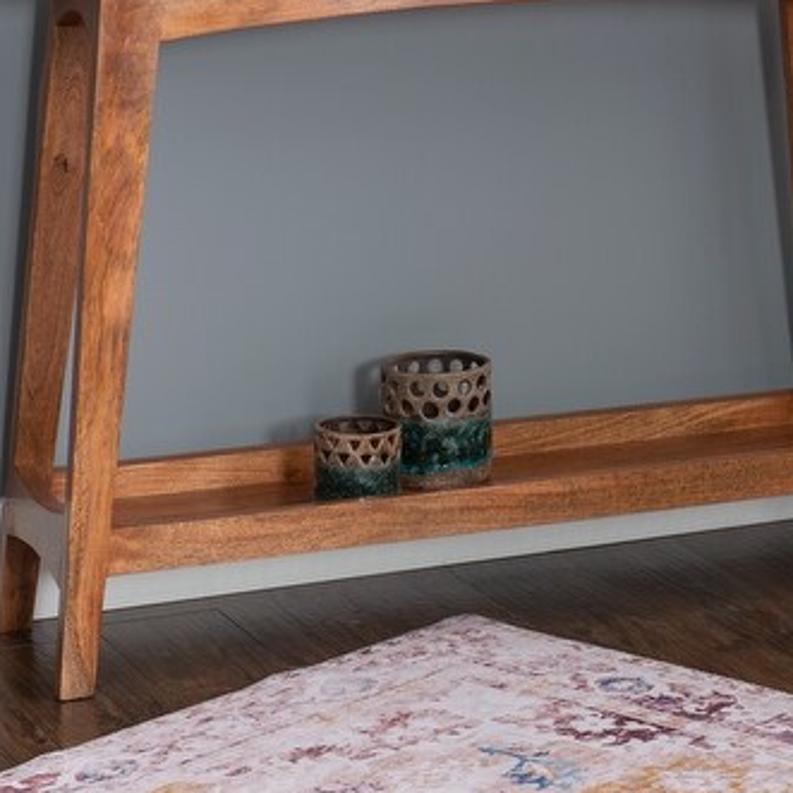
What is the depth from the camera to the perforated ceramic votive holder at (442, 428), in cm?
285.7
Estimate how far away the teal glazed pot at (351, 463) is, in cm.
280.5
